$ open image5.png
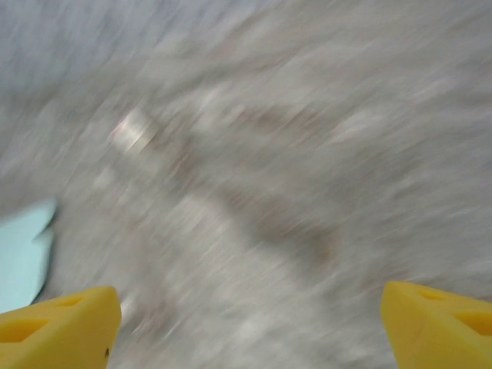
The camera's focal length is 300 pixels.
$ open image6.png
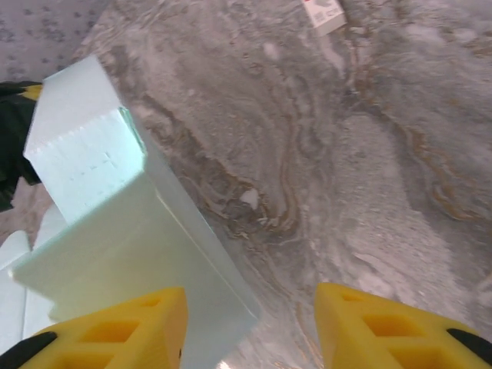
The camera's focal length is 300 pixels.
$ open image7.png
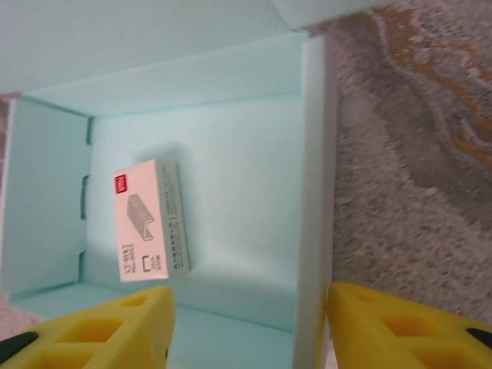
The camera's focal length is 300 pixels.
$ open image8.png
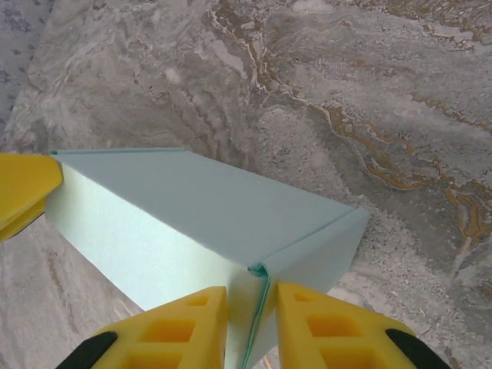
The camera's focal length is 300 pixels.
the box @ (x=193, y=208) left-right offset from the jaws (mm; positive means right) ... -24
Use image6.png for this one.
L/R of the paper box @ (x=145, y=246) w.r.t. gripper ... left
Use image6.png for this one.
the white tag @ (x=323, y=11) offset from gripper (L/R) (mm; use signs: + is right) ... 81
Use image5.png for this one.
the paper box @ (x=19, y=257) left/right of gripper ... left
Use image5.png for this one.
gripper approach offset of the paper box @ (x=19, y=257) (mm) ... 238
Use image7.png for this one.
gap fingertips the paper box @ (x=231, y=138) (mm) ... 72
